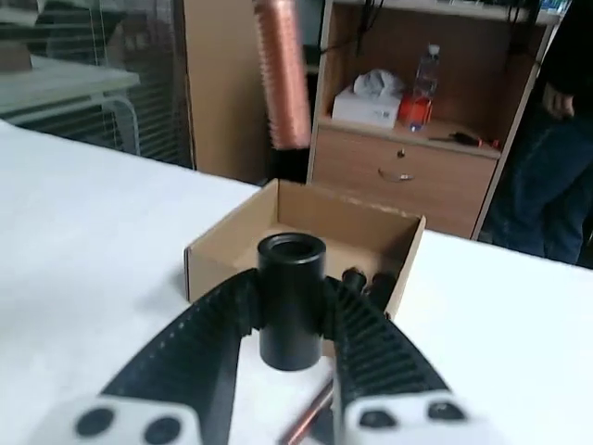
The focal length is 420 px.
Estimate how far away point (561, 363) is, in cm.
30.8
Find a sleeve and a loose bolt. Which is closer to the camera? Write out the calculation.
Sleeve: pixel (292, 277), depth ≈ 12.1 cm
Loose bolt: pixel (311, 417), depth ≈ 23.6 cm
Comparison: 12.1 < 23.6
Answer: sleeve
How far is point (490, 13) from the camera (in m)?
0.967
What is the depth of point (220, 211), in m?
0.456
